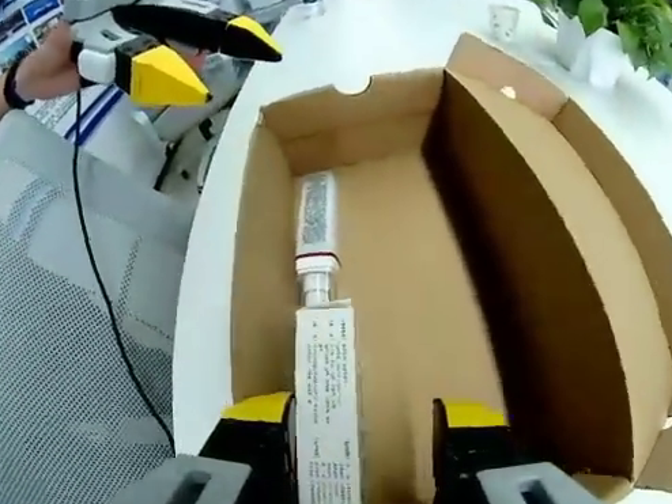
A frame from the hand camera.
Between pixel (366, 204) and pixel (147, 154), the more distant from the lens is pixel (147, 154).
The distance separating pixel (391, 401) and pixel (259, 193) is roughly 6 in.
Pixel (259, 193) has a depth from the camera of 7 in.
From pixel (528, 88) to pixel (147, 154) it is 68 in.
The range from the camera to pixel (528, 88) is 8 in.
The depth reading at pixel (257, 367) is 5 in.
